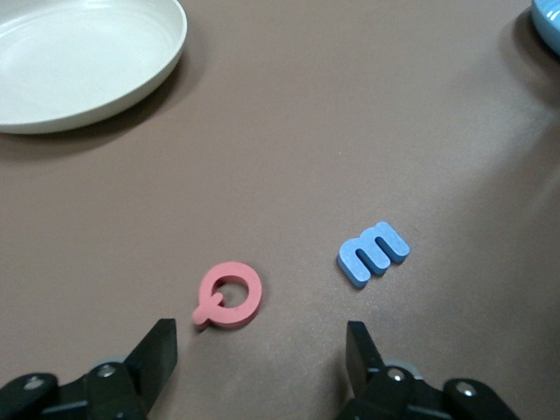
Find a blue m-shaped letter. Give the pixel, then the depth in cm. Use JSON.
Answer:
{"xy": [374, 252], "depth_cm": 18.1}

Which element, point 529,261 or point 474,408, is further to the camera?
point 529,261

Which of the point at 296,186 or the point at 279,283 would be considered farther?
the point at 296,186

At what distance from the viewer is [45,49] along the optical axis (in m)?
0.293

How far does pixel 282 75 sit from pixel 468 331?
0.225 meters

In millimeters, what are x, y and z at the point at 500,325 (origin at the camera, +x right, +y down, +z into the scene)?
(108, 55, 168)

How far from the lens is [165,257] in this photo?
189mm

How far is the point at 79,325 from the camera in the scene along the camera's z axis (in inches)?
6.66

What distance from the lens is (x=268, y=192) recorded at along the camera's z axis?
21.3 centimetres

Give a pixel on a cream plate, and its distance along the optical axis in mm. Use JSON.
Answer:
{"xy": [52, 61], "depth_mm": 284}

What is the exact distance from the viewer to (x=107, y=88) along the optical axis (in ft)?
0.871

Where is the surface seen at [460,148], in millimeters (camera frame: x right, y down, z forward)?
(123, -45, 233)

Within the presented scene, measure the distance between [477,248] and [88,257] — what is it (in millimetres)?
220

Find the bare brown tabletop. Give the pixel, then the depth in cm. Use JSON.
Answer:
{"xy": [289, 131], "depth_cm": 24.2}

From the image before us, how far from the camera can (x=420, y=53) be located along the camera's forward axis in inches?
11.58

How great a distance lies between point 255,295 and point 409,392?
0.086 m

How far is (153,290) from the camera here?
17.9 centimetres

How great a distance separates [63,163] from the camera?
22.8 centimetres

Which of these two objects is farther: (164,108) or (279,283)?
(164,108)

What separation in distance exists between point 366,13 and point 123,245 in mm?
309
